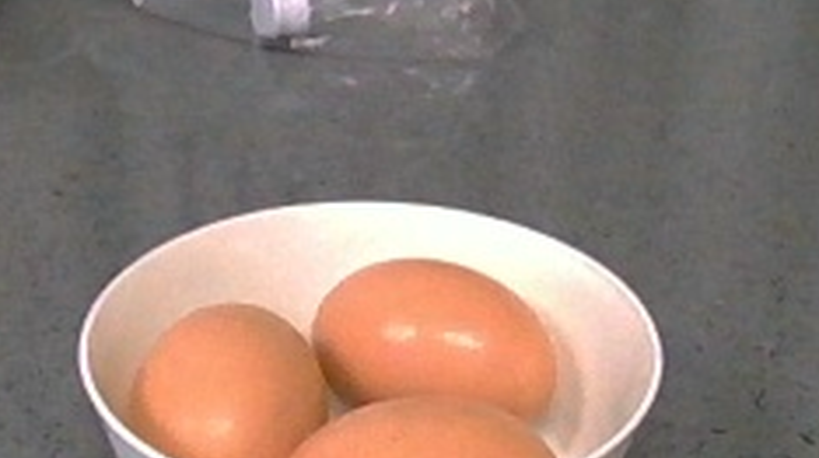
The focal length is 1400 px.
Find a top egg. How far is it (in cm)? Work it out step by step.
Location: (411, 323)
Opposite edges: (313, 323), (553, 347)
Size in pixels = sqrt((553 - 313)**2 + (347 - 323)**2) = 241 px
Actual size ~ 5.4 cm
Distance from the camera = focal length * actual size / size in pixels = 1400 * 5.4 / 241 = 31.4 cm
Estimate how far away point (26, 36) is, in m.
0.58
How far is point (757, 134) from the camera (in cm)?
50.5
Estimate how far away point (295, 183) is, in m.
0.47
